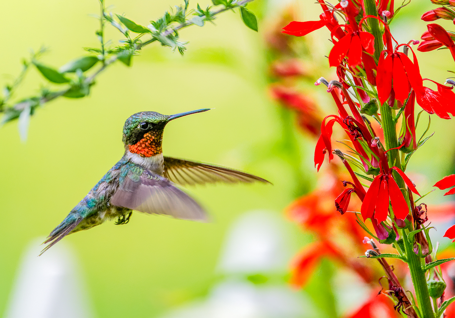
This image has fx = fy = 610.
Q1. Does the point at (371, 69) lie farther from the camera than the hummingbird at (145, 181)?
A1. no

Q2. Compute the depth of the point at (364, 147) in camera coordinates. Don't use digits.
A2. sixteen centimetres

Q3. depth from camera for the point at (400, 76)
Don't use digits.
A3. fifteen centimetres

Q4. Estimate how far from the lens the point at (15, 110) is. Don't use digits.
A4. fifteen centimetres

